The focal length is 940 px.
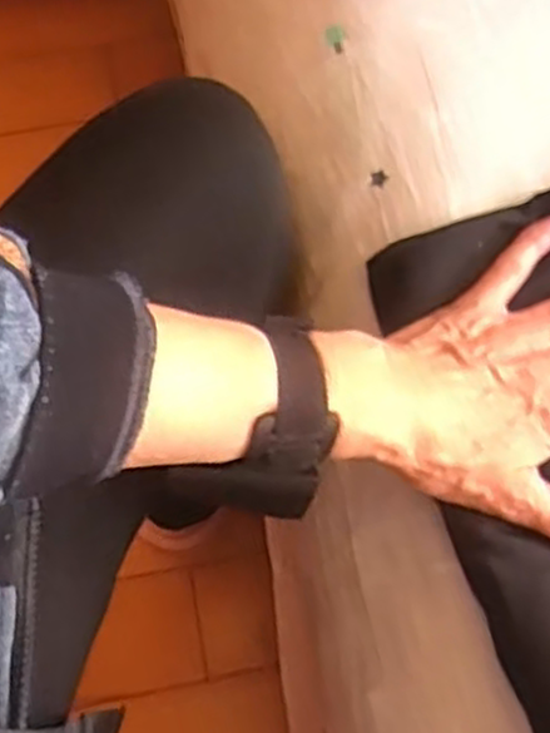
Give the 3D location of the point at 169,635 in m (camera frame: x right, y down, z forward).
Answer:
(-0.087, 0.218, 0.793)

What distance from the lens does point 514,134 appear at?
0.484 metres

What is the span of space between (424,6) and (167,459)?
0.301 m

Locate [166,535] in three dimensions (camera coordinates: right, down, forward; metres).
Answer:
(-0.092, 0.140, 0.804)

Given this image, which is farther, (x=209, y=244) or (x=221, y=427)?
(x=209, y=244)

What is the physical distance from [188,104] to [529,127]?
182 millimetres

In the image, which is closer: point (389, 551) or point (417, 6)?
point (389, 551)

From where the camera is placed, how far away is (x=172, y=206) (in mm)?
438

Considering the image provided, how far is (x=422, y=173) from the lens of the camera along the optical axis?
478 mm

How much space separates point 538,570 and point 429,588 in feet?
0.172

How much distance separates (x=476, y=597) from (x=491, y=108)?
9.71 inches

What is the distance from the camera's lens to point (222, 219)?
17.30 inches

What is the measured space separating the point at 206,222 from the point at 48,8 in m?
0.616

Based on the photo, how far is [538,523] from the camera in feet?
1.369

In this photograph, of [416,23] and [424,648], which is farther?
[416,23]

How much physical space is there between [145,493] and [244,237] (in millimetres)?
137

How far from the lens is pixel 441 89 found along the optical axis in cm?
49.1

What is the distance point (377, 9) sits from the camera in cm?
51.0

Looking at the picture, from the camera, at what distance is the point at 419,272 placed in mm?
461

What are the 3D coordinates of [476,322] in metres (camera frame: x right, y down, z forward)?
(0.093, -0.021, 0.437)

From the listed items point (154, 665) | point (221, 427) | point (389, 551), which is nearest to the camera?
point (221, 427)

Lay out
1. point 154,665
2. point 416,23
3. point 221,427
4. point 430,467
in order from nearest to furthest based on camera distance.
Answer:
point 221,427
point 430,467
point 416,23
point 154,665

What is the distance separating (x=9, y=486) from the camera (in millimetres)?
328
